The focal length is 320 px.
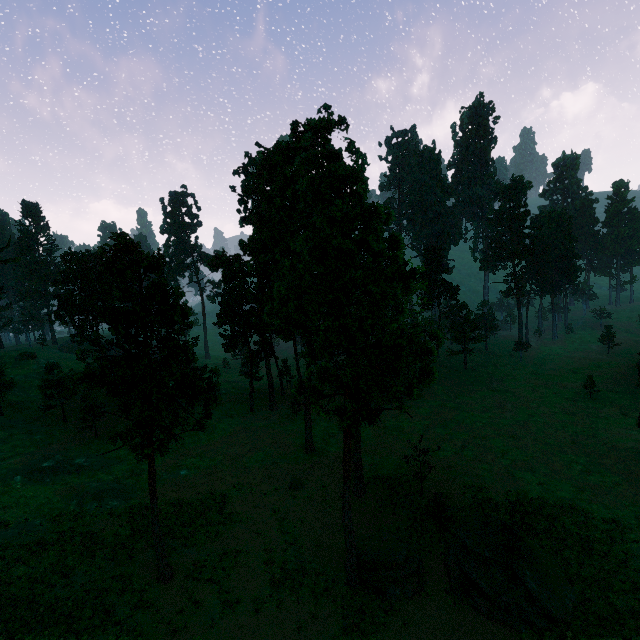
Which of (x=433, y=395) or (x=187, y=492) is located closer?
(x=187, y=492)

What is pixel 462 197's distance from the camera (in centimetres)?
7919

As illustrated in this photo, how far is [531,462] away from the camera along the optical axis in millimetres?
35500

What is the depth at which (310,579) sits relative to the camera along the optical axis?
77.3 feet

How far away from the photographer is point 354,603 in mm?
21875

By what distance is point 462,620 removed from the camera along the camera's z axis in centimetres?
2045

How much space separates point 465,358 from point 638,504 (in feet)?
124

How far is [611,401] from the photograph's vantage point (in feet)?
156

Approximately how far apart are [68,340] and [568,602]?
304ft

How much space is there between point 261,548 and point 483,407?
39.5 m

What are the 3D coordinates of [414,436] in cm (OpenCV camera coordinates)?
(1273, 1569, 4309)

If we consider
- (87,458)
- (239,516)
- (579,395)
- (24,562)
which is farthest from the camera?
(579,395)

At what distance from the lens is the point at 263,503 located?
31.8 metres

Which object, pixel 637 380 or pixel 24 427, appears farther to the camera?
pixel 637 380

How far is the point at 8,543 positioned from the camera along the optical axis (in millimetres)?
24547

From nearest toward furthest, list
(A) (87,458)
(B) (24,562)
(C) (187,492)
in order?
(B) (24,562) < (C) (187,492) < (A) (87,458)

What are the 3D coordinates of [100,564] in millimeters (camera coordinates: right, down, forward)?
(-16387, 18254, 23891)

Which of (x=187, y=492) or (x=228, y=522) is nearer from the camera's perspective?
(x=228, y=522)

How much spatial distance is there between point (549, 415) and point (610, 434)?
7.64 meters

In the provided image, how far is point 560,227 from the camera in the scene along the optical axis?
236 ft

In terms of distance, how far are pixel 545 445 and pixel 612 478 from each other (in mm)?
7136

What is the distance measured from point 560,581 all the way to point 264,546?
21446 mm

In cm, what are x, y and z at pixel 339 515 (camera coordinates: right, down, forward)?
(184, 1844, 3019)
